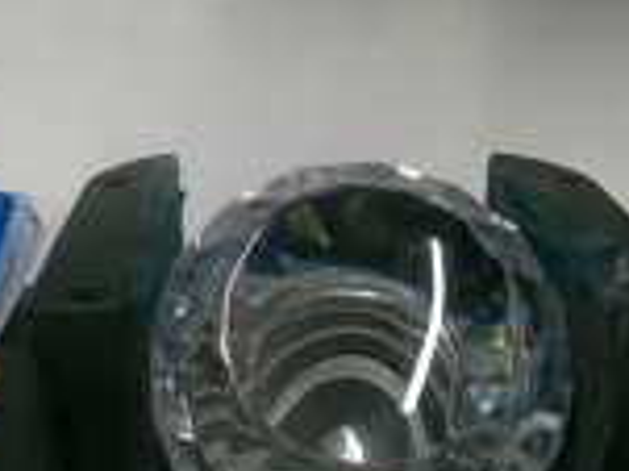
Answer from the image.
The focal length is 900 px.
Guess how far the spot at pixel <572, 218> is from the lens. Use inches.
3.9
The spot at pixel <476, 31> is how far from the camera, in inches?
9.7
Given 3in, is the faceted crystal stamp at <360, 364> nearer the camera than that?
No
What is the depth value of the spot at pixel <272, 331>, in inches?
3.9
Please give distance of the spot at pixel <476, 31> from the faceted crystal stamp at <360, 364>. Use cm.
16.7
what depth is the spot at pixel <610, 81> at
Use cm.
23.5
